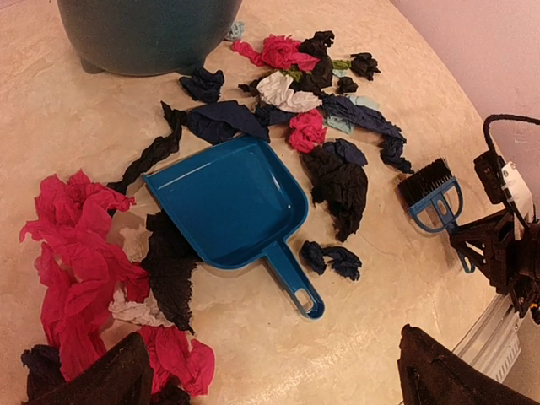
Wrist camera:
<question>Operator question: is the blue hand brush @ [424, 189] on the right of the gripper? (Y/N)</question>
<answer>Y.</answer>
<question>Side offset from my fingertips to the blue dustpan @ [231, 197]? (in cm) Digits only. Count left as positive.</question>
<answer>3.7</answer>
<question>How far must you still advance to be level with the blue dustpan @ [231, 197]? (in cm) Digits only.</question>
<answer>18.6</answer>
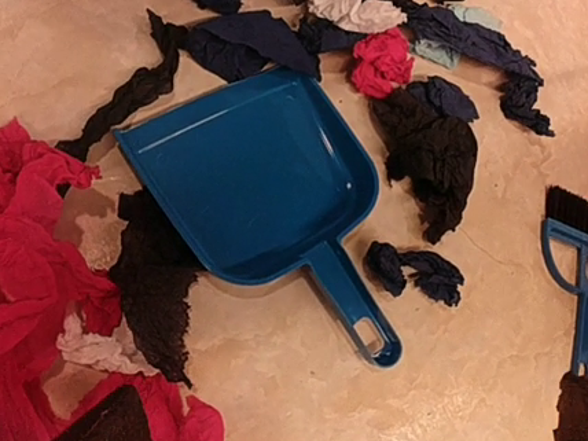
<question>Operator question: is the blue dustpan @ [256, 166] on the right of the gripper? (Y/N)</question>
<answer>N.</answer>
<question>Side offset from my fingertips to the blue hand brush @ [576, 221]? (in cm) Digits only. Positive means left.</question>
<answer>-18.1</answer>
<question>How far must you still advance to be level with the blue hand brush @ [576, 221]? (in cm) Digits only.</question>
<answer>24.0</answer>
